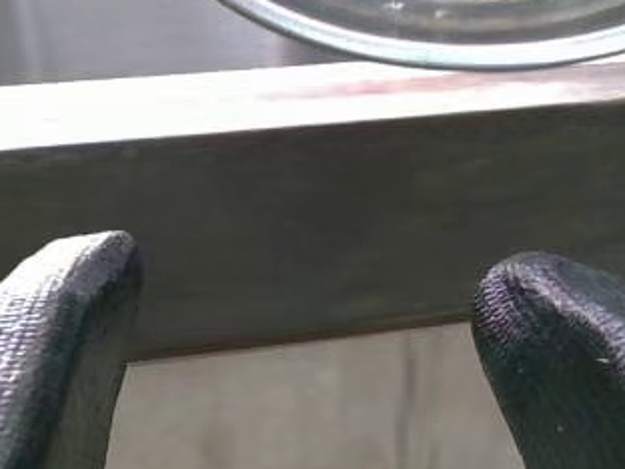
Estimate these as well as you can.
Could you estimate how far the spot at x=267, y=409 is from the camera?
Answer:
33.3 cm
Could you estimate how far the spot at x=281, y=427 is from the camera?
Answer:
34.1 cm
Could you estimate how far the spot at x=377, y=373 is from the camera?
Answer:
33.3 cm
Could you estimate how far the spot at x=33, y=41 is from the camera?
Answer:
69.6 cm
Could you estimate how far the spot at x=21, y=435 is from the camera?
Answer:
6.1 cm
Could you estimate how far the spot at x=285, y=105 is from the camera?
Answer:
24.6 cm
